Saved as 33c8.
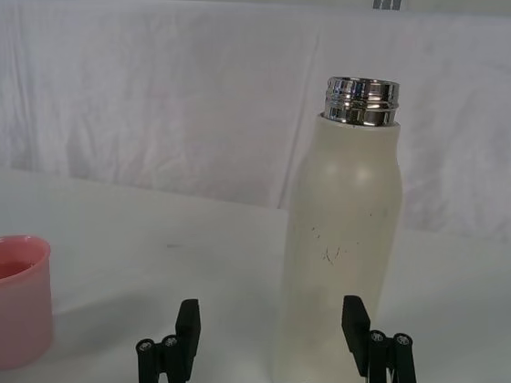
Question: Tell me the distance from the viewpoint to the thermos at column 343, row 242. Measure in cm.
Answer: 20.8

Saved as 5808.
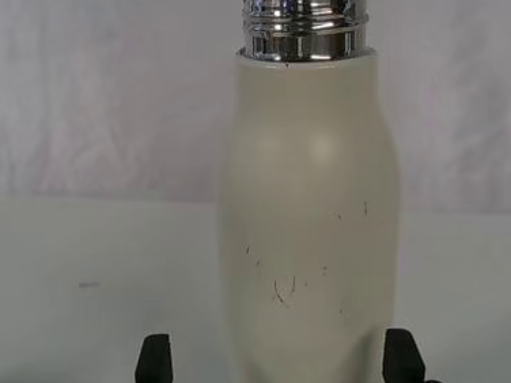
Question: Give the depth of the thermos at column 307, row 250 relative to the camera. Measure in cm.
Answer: 17.8

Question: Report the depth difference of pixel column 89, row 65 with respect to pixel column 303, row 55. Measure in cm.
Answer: 43.2

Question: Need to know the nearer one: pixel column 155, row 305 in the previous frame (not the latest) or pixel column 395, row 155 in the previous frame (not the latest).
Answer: pixel column 395, row 155 in the previous frame (not the latest)

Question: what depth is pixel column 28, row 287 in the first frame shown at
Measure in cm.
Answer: 25.8

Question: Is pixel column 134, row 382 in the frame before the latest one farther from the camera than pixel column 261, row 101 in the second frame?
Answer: yes

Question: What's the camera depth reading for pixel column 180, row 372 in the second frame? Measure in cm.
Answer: 33.1

